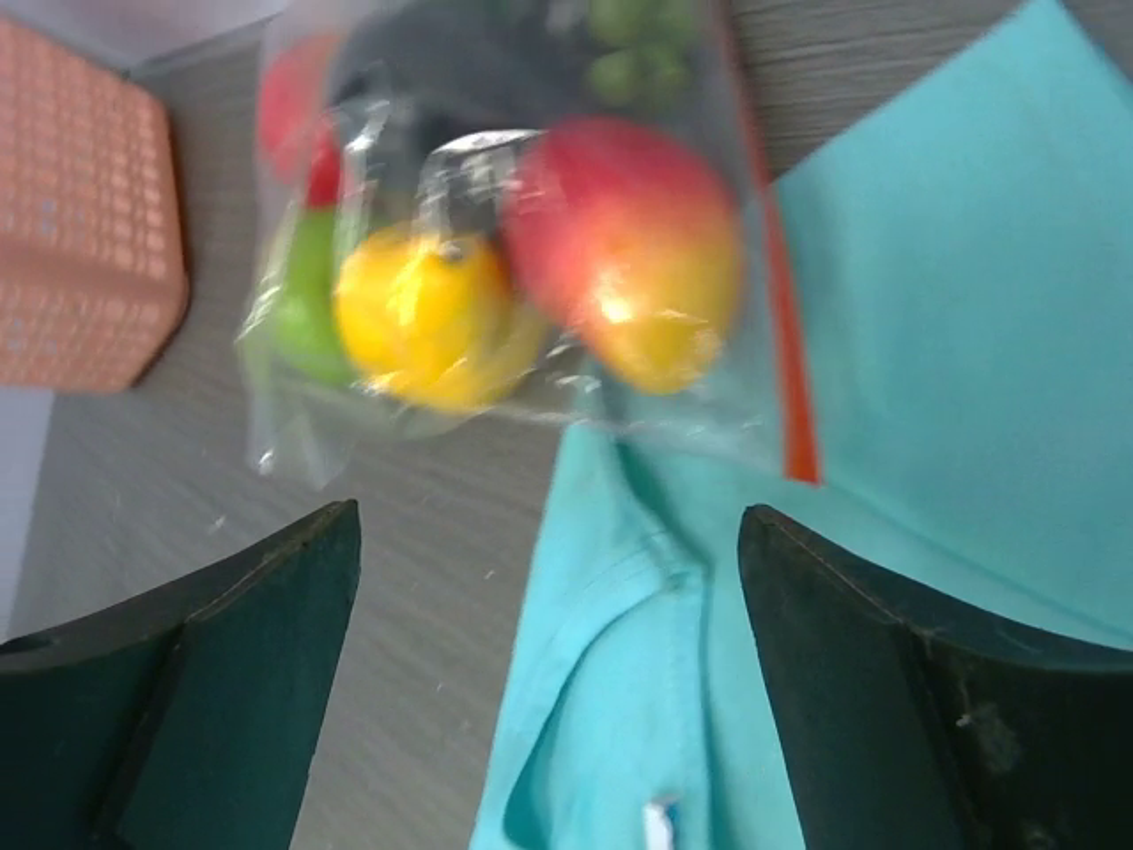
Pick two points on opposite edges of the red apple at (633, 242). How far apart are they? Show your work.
Actual span ≈ 6.1 cm
Edges: (562, 323), (705, 161)
Span in the image = √((705 − 562)² + (323 − 161)²) = 216 px
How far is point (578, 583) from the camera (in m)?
0.243
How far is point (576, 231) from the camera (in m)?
0.184
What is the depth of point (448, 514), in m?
0.310
